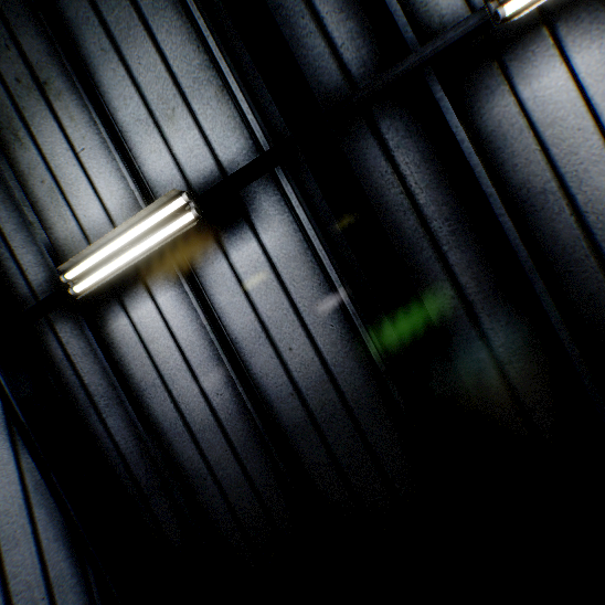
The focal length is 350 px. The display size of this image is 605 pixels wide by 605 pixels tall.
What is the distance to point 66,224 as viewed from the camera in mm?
3998

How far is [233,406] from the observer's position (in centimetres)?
397

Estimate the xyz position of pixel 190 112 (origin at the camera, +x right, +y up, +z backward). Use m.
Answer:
(-1.15, 1.94, -3.48)

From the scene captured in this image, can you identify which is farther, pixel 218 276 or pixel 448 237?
pixel 218 276

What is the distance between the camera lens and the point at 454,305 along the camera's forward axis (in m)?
3.32

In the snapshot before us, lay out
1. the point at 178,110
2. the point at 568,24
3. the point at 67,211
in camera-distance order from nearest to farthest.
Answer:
the point at 568,24 < the point at 178,110 < the point at 67,211

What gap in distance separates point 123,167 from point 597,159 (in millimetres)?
4344

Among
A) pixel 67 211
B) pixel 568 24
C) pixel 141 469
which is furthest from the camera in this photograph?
pixel 141 469

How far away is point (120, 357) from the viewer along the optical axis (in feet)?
13.7

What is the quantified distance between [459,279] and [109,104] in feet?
13.2

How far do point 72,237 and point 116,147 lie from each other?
4.02 ft

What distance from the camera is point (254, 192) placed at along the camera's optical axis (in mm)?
3498

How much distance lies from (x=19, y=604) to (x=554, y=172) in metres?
6.17

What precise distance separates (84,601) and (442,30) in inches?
259

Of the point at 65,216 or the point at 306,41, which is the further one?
the point at 65,216

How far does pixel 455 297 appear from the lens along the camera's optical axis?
3303 millimetres

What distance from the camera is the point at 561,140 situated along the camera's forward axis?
115 inches

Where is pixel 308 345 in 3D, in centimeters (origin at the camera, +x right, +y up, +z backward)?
(5, -44, -367)

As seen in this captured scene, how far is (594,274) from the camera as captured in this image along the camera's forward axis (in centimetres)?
306

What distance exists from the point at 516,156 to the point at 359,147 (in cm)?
131

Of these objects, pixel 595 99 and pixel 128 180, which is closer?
pixel 595 99

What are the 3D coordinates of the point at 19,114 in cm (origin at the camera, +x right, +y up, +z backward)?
(-328, 218, -387)

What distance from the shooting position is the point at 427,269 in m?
3.31
